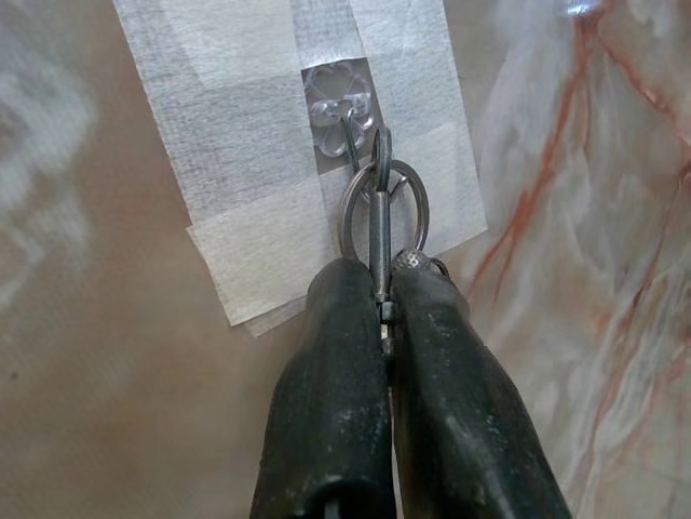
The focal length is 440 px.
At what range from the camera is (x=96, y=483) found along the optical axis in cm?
9.7

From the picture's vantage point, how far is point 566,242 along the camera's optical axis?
19.8 centimetres

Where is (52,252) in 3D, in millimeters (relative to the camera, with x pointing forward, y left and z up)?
(82, 56, 1)

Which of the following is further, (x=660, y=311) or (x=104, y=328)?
(x=660, y=311)

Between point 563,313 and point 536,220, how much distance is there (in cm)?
6.2

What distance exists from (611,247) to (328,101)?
191 mm

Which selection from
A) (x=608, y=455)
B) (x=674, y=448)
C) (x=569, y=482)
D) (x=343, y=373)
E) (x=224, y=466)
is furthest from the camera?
(x=674, y=448)

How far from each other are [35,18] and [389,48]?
3.06 inches

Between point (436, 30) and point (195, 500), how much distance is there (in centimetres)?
14.4

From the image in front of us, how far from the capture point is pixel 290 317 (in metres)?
0.116

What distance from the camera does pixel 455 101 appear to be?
0.134 metres

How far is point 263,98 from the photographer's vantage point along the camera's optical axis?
0.098m

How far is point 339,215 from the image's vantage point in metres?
0.117

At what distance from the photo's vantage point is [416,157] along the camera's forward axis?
0.129 meters

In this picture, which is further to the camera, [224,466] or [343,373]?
[224,466]

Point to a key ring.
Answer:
[422,210]

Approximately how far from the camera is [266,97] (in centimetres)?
9.9

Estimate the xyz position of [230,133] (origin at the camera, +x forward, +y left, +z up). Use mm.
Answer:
(96, 26, 28)
